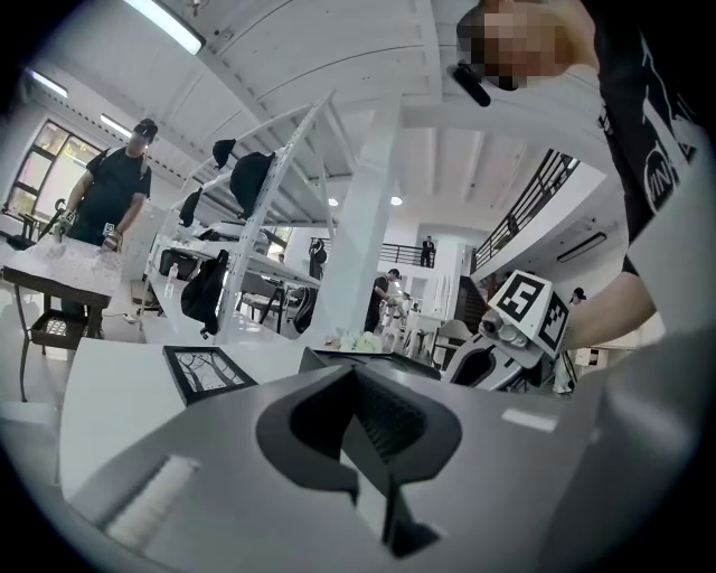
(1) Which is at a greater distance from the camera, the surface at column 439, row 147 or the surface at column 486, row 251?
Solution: the surface at column 486, row 251
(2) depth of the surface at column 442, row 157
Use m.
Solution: about 4.54 m
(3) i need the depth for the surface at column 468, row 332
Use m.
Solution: about 2.07 m
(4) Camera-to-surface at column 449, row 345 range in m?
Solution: about 2.01 m
